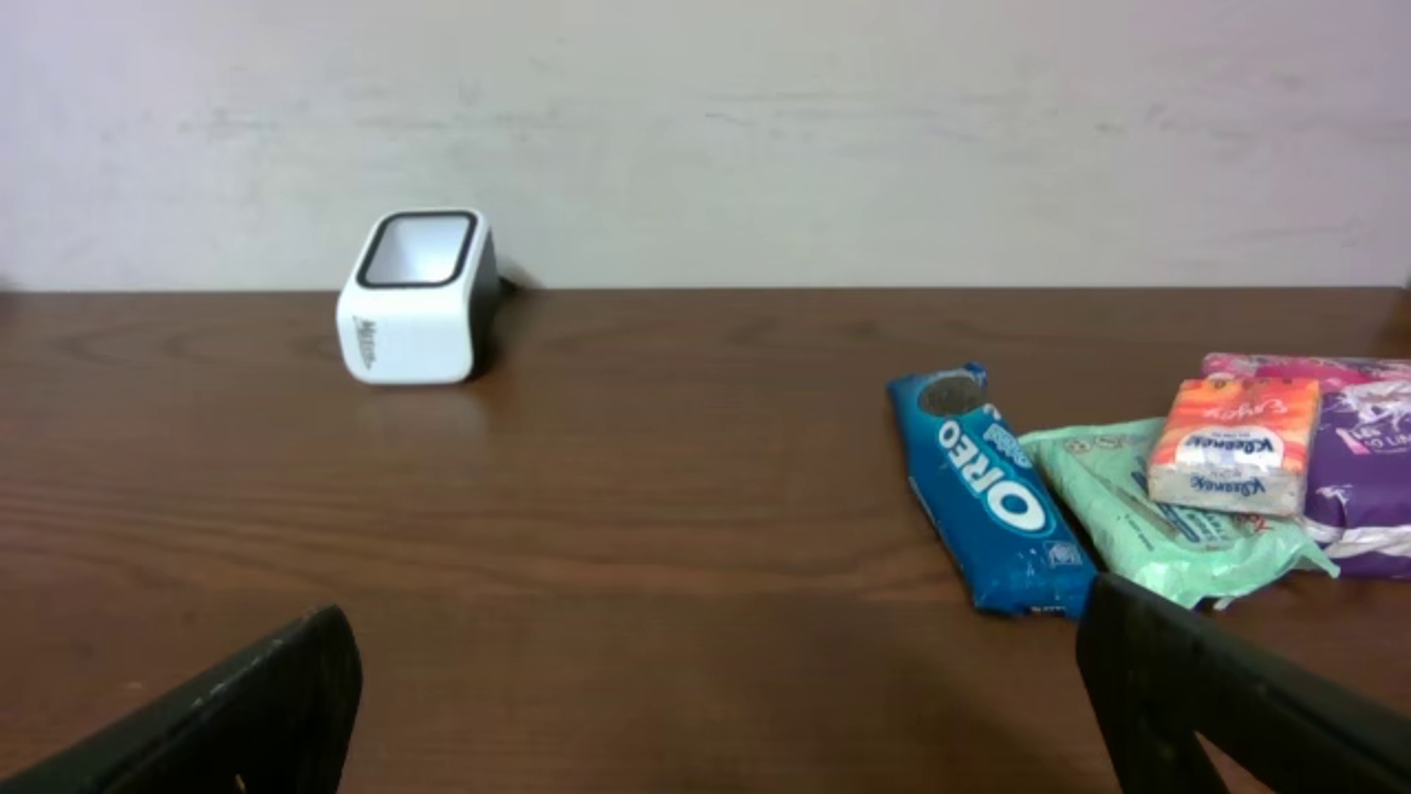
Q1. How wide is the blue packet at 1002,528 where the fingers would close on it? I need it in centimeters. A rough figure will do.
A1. Around 5 centimeters, I'd say.

